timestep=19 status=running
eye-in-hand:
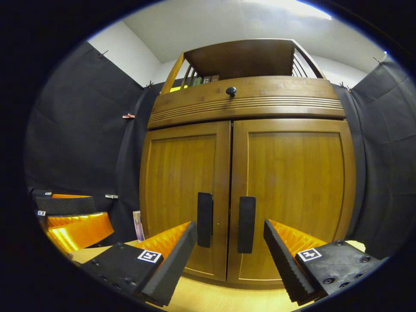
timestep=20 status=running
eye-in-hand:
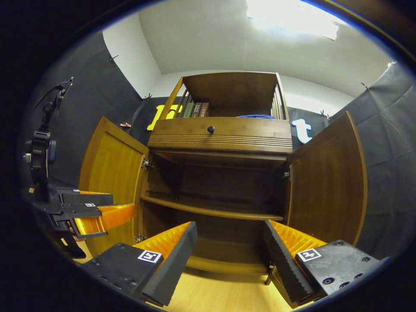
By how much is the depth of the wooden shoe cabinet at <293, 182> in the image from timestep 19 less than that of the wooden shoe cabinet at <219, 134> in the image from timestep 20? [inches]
10.4

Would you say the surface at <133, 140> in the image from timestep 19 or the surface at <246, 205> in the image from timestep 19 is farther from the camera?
surface at <133, 140> in the image from timestep 19

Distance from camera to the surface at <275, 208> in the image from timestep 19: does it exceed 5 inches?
Yep

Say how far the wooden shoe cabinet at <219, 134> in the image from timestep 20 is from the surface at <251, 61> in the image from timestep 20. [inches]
82.3

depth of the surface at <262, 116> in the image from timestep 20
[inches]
22.1

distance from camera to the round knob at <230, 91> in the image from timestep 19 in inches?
12.2

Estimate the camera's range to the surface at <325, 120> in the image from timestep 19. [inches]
8.4

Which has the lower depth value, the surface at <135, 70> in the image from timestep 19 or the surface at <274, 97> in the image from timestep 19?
surface at <274, 97> in the image from timestep 19

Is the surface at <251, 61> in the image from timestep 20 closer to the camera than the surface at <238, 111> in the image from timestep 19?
Nope

